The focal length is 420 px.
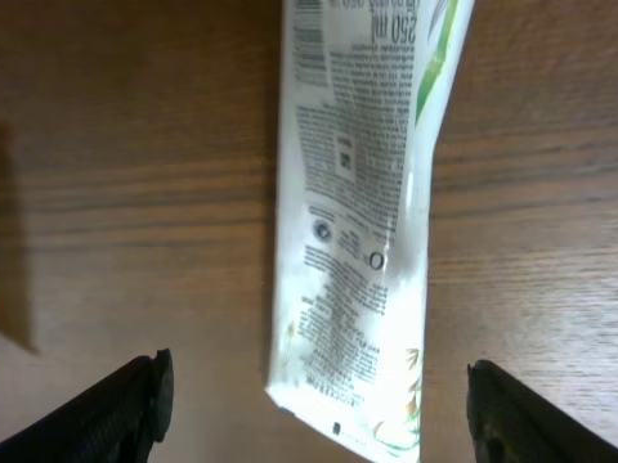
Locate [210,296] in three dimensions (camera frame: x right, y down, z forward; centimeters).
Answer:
(-4.5, 3.0, 19.0)

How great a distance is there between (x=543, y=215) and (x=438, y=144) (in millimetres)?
45

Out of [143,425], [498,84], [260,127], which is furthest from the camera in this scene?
[260,127]

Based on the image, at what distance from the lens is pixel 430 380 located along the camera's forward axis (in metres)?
0.183

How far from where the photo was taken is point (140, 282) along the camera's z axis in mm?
196

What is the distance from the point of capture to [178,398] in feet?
0.721

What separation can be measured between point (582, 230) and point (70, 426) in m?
0.159

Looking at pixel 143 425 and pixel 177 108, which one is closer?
pixel 143 425

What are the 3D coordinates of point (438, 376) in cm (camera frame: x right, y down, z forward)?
(5.6, 6.3, 18.1)

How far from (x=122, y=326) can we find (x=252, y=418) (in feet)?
0.265

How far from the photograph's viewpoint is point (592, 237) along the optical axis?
5.75 inches

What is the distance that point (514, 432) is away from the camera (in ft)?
0.245

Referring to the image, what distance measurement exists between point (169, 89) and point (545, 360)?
0.601ft

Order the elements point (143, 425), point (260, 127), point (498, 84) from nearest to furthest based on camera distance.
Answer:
1. point (143, 425)
2. point (498, 84)
3. point (260, 127)

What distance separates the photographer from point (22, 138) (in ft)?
0.592

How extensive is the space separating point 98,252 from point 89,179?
0.036 m

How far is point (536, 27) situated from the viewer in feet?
0.417

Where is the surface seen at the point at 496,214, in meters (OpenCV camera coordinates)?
(0.068, -0.006, 0.150)

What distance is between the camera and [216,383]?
0.210 m

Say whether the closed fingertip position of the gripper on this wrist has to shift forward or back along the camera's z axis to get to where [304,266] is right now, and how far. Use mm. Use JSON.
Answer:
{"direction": "forward", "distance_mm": 61}

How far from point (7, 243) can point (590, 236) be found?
25.6cm

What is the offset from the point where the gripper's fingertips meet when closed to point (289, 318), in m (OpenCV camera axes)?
(-0.008, 0.001, 0.075)

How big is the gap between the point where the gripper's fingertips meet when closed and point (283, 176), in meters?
0.079

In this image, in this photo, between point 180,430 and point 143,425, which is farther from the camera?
point 180,430

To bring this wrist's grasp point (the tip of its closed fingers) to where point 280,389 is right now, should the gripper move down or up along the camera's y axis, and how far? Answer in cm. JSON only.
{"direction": "down", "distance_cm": 3.7}

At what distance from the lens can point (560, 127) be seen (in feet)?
0.446

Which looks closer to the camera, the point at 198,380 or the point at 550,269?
the point at 550,269
